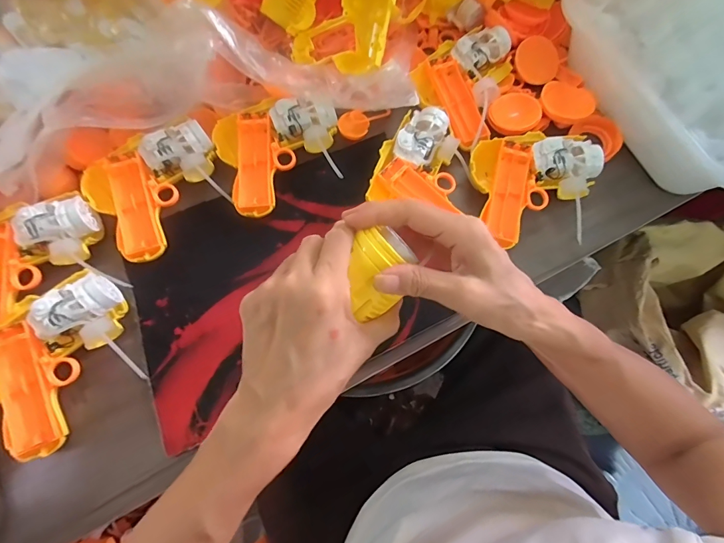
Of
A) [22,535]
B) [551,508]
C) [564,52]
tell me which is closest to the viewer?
[551,508]

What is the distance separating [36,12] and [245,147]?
239mm

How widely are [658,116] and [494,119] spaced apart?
0.158 m

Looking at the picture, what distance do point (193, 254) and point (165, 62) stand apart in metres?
0.191

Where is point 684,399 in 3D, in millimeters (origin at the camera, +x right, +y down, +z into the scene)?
(253, 100, 282)

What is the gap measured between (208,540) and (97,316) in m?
0.246

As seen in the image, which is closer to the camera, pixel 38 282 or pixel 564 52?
pixel 38 282

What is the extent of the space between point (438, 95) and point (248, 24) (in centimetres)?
24.2

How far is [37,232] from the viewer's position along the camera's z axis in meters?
0.389

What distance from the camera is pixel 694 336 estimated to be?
73.9 cm

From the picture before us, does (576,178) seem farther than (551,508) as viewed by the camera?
Yes

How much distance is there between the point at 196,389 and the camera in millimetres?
374

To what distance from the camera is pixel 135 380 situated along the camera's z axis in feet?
1.223

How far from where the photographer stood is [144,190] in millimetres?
410

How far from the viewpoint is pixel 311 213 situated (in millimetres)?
419

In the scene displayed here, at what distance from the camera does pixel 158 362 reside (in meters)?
0.380

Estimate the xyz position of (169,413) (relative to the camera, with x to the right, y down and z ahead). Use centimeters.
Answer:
(-17.3, 12.8, 36.7)

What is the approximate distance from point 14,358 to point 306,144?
1.091ft

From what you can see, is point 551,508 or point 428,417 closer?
point 551,508

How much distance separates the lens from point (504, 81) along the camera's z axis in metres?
0.449

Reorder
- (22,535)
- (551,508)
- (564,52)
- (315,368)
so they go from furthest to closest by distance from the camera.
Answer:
(564,52) > (22,535) > (551,508) > (315,368)

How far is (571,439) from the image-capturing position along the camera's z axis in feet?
1.454

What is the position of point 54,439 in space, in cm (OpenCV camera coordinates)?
(-26.3, 14.4, 35.6)
